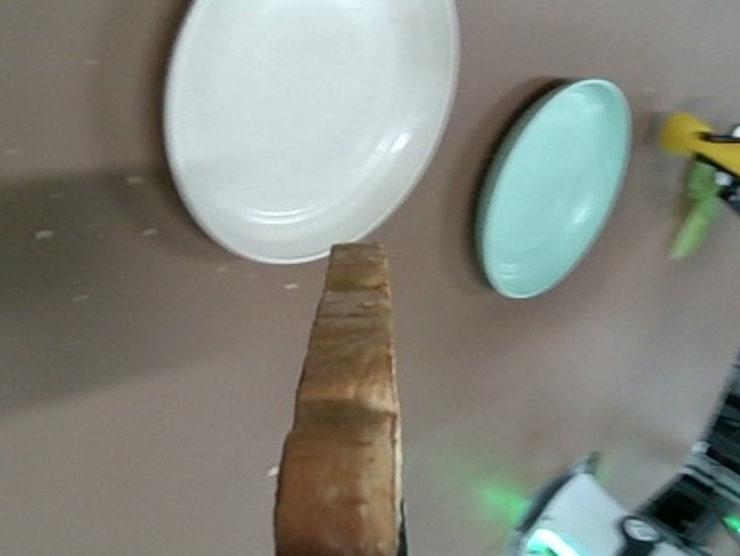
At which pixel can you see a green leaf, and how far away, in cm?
(696, 193), 90.8 cm

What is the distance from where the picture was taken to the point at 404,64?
451mm

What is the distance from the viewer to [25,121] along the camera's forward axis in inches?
12.67

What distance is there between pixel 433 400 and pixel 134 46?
0.431m

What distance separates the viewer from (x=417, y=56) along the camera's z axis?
45.2 centimetres

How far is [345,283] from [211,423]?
1.088 feet

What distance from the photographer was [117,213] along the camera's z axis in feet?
1.220

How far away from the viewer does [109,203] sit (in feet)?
1.202

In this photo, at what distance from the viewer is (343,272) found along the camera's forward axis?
188 millimetres

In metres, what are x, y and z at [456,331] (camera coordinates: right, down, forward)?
(0.076, 0.047, 0.649)

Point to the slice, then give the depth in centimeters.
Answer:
[343, 442], 12.2 centimeters

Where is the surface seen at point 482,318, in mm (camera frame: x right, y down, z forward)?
(103, 36, 672)

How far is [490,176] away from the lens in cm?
57.0

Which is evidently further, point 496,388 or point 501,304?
point 496,388

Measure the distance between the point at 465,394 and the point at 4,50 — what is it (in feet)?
1.705

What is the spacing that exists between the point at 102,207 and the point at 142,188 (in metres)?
0.022

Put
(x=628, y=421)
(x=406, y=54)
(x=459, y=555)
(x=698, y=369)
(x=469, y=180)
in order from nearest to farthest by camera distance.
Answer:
(x=406, y=54)
(x=469, y=180)
(x=459, y=555)
(x=628, y=421)
(x=698, y=369)

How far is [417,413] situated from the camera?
664 millimetres

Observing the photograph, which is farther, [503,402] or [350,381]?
[503,402]
